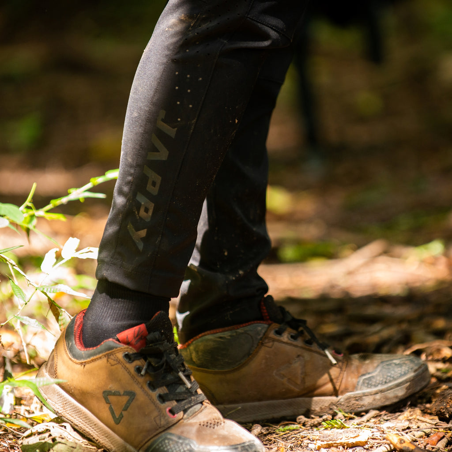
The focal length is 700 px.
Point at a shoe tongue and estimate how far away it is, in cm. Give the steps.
Position in the image: (145, 330)
Edge pixels: (119, 341), (171, 323)
Span in pixels = √((171 − 119)² + (341 − 323)²) = 55 px
True span ≈ 5.5 cm
Depth = focal length × true span / span in pixels = 700 × 5.5 / 55 = 70.0 cm
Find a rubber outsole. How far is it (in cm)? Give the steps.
Position in the image: (327, 401)
Edge pixels: (224, 416), (428, 381)
Span in pixels = √((428 − 224)² + (416 − 381)²) = 207 px
True span ≈ 23.8 cm
Depth = focal length × true span / span in pixels = 700 × 23.8 / 207 = 80.5 cm
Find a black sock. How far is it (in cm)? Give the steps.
Position in the image: (118, 312)
Edge pixels: (82, 326), (168, 298)
Span in pixels = √((168 − 82)² + (326 − 298)²) = 90 px
True span ≈ 9.2 cm
Depth = focal length × true span / span in pixels = 700 × 9.2 / 90 = 71.6 cm
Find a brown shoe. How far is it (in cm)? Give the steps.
Position in the image: (294, 371)
Edge pixels: (185, 359), (426, 383)
Span in pixels = √((426 − 185)² + (383 − 359)²) = 242 px
True span ≈ 27.9 cm
Depth = focal length × true span / span in pixels = 700 × 27.9 / 242 = 80.7 cm
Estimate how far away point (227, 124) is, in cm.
69.6
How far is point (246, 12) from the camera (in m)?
0.669
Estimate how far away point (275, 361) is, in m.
0.809
